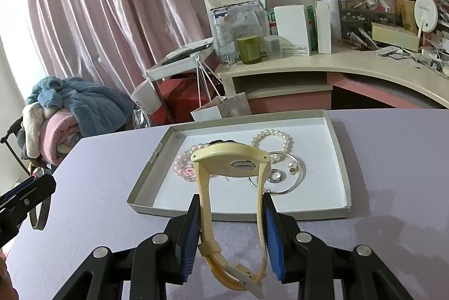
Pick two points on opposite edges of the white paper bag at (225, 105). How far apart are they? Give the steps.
Real size ≈ 19.2 cm
Opposite edges: (193, 110), (248, 103)
Apparent size = √((248 - 193)² + (110 - 103)²) = 55 px
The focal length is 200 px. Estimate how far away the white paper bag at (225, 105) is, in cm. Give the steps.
Distance from the camera = focal length · real size / apparent size = 200 · 19.2 / 55 = 69.8 cm
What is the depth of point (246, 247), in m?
0.210
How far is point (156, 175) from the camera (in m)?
0.331
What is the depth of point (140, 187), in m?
0.301
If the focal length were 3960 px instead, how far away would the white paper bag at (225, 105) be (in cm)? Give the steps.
Distance from the camera = focal length · real size / apparent size = 3960 · 19.2 / 55 = 1382.4 cm
